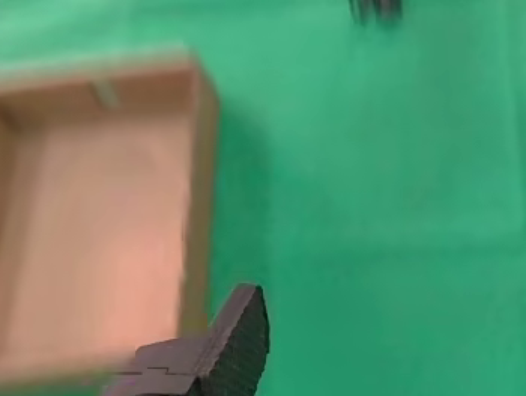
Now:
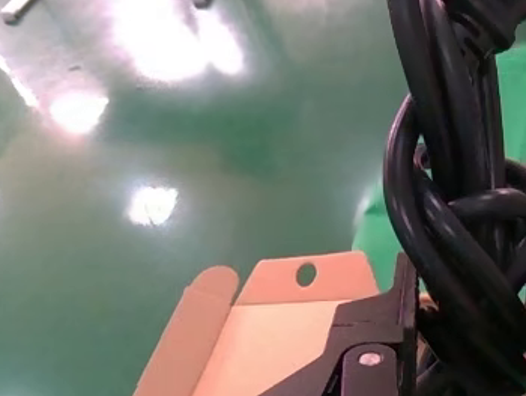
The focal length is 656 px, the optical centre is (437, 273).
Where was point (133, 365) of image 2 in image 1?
out of view
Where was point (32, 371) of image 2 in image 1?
out of view
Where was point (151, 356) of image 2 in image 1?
out of view
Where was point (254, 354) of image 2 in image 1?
out of view
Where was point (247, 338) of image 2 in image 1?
out of view
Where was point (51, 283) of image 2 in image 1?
out of view
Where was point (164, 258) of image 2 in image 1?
out of view
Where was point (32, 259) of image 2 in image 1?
out of view
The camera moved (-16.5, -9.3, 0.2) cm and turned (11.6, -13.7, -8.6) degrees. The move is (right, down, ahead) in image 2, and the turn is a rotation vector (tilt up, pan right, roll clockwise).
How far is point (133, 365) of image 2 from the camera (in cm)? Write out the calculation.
Match in image 1: out of view, so can't triangulate
Estimated depth ≈ 65.9 cm
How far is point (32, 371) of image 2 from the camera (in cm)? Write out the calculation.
Match in image 1: out of view, so can't triangulate
Estimated depth ≈ 68.3 cm
